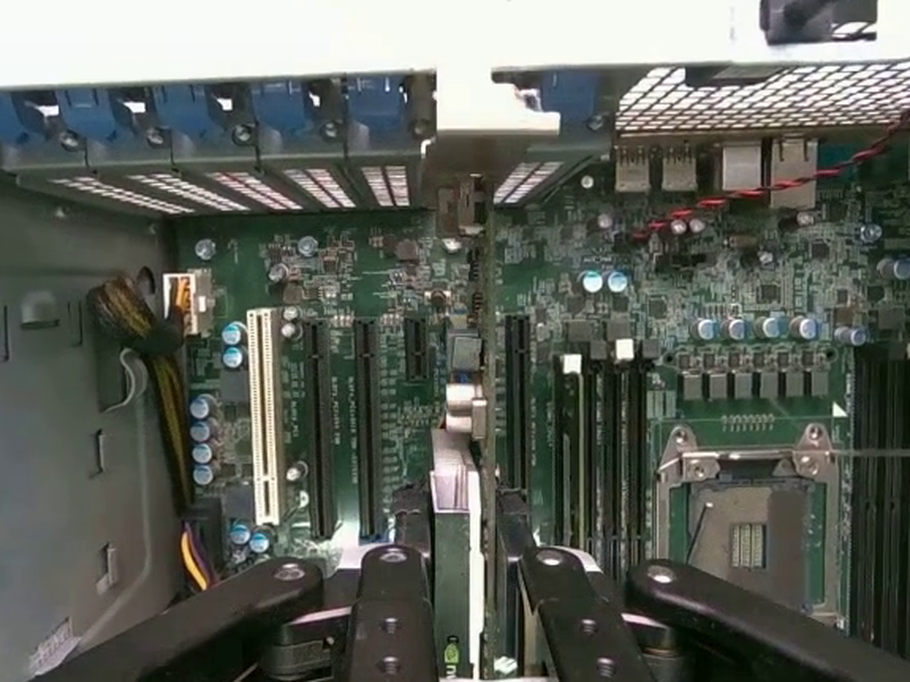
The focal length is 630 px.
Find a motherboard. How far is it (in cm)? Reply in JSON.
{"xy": [681, 359], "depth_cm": 25.4}
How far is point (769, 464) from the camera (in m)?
0.26
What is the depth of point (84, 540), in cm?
19.1
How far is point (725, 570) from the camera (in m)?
0.26
